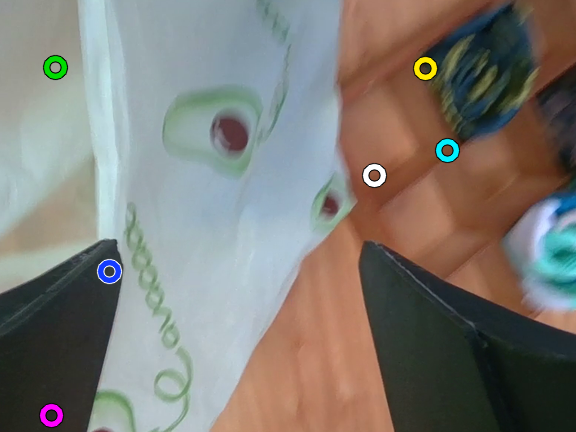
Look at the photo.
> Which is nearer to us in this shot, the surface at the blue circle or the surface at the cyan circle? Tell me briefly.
The surface at the blue circle, by the look of it.
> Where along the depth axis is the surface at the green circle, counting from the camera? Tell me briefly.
The surface at the green circle sits about 11.9 in away.
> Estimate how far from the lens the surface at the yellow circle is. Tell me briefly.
It's about 14.4 in away.
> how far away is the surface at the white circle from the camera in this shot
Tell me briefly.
It's 16.1 in away.
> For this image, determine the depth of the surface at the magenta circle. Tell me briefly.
Roughly 3.7 in from the viewpoint.
